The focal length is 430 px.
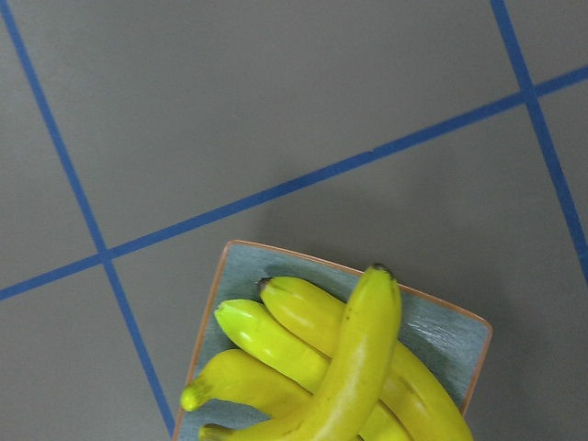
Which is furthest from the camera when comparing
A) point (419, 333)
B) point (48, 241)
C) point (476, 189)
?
point (48, 241)

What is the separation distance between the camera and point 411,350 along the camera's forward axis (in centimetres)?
31.2

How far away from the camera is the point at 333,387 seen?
0.28 metres

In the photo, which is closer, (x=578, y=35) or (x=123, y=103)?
(x=578, y=35)

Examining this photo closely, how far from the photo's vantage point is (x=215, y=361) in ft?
1.04

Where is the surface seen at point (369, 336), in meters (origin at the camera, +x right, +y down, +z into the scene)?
(0.048, 0.073, 0.271)

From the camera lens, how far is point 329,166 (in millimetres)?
353

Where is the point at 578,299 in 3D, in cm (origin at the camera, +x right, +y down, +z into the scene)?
(22.5, 6.1, 33.6)

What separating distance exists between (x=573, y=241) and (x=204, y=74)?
32.7 cm

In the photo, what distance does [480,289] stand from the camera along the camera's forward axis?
347 mm

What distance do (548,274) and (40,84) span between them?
46.6 cm

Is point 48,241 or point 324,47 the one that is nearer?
point 324,47

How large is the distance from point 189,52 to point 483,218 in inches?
10.96

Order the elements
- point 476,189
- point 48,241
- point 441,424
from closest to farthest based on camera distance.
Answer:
point 441,424 < point 476,189 < point 48,241

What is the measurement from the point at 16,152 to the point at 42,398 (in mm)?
247

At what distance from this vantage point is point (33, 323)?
1.381ft

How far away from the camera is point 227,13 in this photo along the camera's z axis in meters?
0.35

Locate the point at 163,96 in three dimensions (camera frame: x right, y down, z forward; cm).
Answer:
(-11.4, -10.9, 37.0)

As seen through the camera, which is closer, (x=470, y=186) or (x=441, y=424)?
(x=441, y=424)

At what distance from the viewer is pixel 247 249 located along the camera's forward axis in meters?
0.31

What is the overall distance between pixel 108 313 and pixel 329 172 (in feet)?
0.81

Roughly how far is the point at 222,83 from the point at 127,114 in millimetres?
92

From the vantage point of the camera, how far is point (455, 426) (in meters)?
0.28
